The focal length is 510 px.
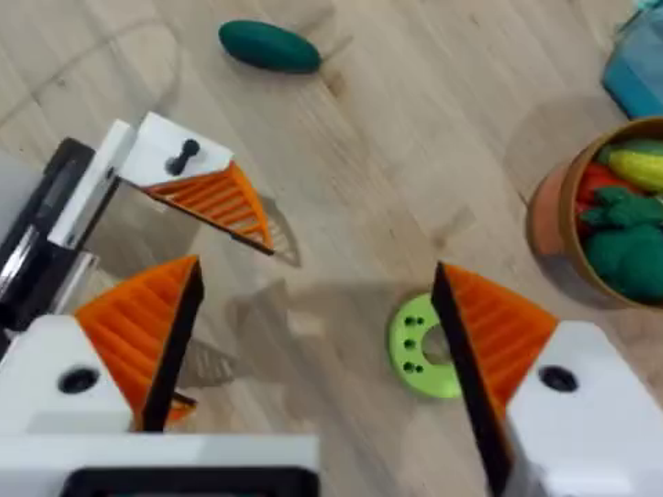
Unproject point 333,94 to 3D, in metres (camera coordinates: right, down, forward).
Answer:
(0.002, -0.139, 0.453)

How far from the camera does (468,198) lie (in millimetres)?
454

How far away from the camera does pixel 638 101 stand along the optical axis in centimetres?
44.1

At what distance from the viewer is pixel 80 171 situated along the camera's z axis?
24.6 centimetres

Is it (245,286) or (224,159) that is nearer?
(224,159)

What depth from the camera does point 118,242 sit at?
444 mm

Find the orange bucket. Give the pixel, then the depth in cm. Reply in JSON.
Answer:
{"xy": [618, 228], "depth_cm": 37.9}

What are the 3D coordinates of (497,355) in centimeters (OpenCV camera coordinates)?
(4.3, 2.8, 13.4)

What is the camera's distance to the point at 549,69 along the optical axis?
460mm

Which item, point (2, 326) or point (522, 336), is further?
point (2, 326)

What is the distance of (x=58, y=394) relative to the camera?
110 millimetres

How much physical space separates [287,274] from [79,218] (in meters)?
0.224

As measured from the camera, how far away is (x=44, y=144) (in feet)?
1.458

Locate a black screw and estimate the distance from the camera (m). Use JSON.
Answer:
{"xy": [185, 153], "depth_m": 0.267}

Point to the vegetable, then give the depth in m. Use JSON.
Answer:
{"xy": [268, 46], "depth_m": 0.425}

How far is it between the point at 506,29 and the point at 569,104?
0.290 ft

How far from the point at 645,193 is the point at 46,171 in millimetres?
410

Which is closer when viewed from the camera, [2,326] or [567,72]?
[2,326]

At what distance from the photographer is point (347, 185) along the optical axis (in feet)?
1.481

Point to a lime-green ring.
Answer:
(416,349)

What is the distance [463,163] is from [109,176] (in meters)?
0.308
